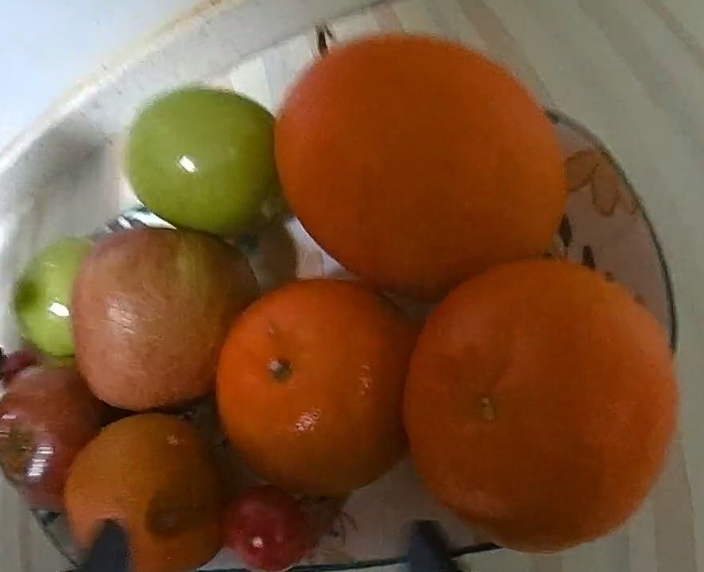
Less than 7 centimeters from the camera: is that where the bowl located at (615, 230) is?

No.

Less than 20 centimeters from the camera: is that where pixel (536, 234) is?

Yes.

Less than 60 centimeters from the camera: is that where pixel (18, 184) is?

Yes.

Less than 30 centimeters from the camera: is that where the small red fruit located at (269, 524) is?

Yes.

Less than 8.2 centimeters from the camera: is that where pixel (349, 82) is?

No.

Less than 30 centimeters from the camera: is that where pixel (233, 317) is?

Yes.

